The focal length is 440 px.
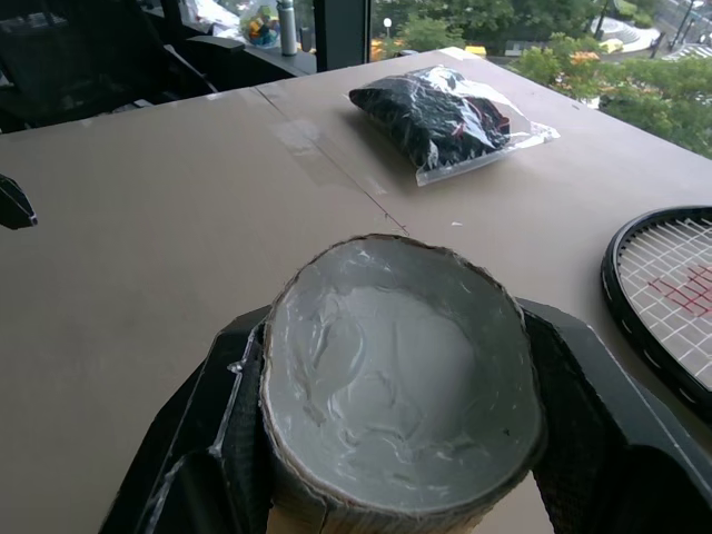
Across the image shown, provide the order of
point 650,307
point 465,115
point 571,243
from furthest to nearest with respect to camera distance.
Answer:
1. point 465,115
2. point 571,243
3. point 650,307

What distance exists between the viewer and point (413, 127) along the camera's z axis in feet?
1.486

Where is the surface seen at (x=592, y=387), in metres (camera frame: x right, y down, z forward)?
(0.035, 0.017, 0.063)

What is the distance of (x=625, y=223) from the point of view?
37.5 centimetres

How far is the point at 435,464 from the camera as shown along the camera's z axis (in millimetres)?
71

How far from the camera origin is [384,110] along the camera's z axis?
0.485m

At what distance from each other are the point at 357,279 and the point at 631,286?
324mm

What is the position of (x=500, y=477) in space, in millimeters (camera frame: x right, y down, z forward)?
(23, 33, 68)

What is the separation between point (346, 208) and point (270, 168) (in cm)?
11.0

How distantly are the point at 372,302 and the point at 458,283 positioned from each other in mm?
18

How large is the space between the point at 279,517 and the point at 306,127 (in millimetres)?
517

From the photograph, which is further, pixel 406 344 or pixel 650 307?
pixel 650 307

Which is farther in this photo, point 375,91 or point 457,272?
point 375,91

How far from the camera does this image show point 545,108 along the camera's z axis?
1.935 ft

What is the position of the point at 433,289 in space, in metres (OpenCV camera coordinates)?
(0.017, 0.005, 0.091)

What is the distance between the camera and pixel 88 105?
1024mm

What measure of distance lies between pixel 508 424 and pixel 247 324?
1.98 inches

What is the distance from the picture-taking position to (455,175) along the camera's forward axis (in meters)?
0.436

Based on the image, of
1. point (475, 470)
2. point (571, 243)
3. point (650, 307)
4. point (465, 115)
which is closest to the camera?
point (475, 470)

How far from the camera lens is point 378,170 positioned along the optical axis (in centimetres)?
47.0

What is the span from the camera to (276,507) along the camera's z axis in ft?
0.248

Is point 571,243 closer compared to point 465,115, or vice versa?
point 571,243
